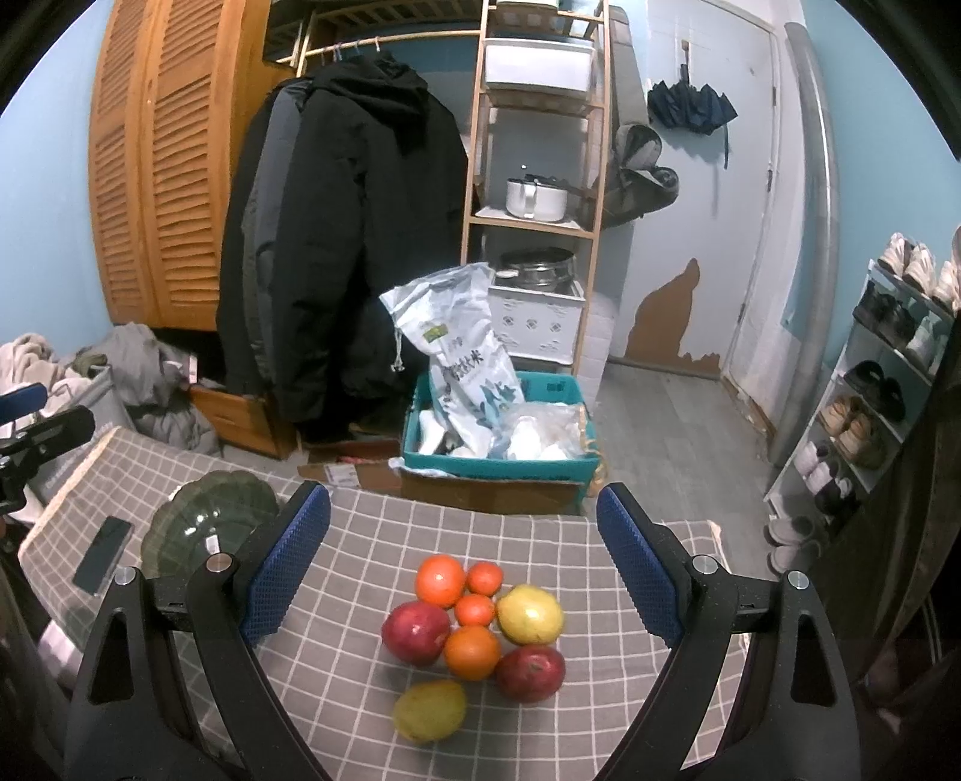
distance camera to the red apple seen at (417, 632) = 0.303 metres.
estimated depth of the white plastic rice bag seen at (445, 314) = 0.666 metres.
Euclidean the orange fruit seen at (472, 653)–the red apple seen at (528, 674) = 0.059 metres.
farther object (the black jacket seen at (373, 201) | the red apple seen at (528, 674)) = The black jacket.
